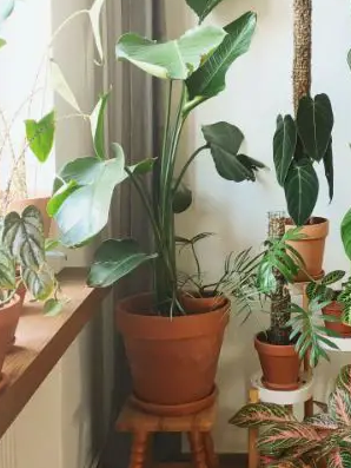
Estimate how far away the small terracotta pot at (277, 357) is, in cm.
208.8
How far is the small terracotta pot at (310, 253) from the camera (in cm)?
212.1
